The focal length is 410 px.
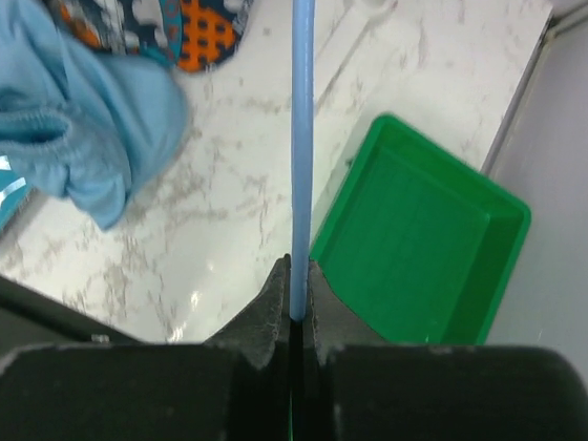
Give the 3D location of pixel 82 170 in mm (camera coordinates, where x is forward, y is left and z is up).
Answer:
(357, 183, 43)

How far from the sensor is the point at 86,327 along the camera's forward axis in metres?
0.438

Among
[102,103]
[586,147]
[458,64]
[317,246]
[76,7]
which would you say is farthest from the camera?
[458,64]

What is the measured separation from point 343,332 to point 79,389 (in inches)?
2.27

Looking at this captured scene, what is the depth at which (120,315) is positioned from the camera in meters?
0.443

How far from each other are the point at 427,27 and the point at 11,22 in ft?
1.602

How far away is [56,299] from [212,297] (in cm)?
15.9

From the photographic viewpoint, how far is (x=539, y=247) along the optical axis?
0.493 metres

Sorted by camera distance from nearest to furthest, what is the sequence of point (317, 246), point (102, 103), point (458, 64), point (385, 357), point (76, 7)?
point (385, 357)
point (76, 7)
point (102, 103)
point (317, 246)
point (458, 64)

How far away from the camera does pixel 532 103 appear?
629mm

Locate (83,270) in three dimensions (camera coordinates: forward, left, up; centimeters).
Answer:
(43.5, 22.1, -5.2)

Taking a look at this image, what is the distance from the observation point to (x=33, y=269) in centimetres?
42.3

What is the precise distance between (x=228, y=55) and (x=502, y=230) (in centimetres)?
41.7

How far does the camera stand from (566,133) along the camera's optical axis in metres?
0.541

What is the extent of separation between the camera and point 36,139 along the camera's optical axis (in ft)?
1.157

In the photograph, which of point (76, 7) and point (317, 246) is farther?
point (317, 246)

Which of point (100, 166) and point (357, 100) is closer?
point (100, 166)

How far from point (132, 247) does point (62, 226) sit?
0.073 m

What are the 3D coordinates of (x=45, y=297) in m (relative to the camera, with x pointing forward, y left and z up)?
(0.428, 0.256, -0.080)

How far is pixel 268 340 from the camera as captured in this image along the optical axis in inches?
3.11

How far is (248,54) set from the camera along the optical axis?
49.0 cm

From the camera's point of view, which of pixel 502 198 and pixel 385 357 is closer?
pixel 385 357

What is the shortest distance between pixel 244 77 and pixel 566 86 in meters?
0.471
